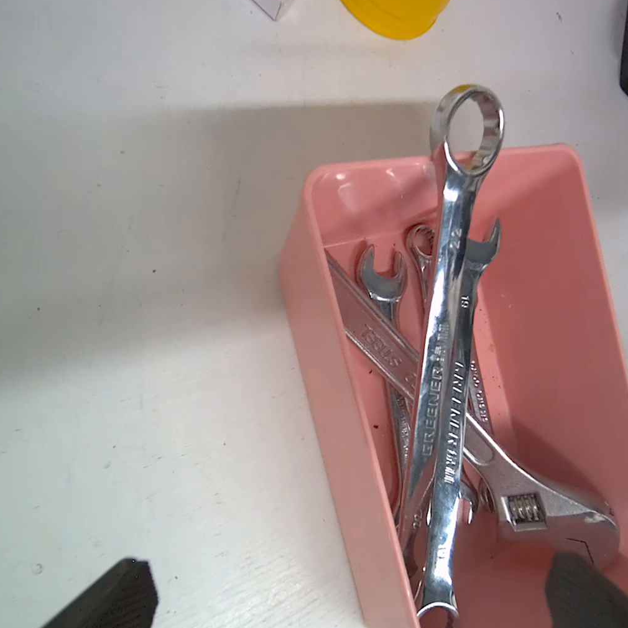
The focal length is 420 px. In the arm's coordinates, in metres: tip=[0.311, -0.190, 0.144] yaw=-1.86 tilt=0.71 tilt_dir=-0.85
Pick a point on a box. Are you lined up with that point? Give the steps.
Box: at (570, 331)
Spot straight below the gripper: (247, 471)
Gap right in the image ≈ 0.175 m
Gap up in the image ≈ 0.072 m
Image right, in the arm's axes = (cos(yaw), sin(yaw)) = (cos(-1.86), sin(-1.86)) = (-0.285, -0.958)
Image up, in the arm's axes = (-sin(yaw), cos(yaw)) = (0.958, -0.285)
Move = gap right * image right + gap up * image up = 0.175 * (-0.285, -0.958) + 0.072 * (0.958, -0.285) = (0.019, -0.188) m
Goal = tip + move = (0.311, -0.190) + (0.019, -0.188) = (0.330, -0.378) m
Distance to move = sqrt(0.019^2 + (-0.188)^2) = 0.189 m
Lined up (within 0.02 m)? 0.189 >= 0.02, so no
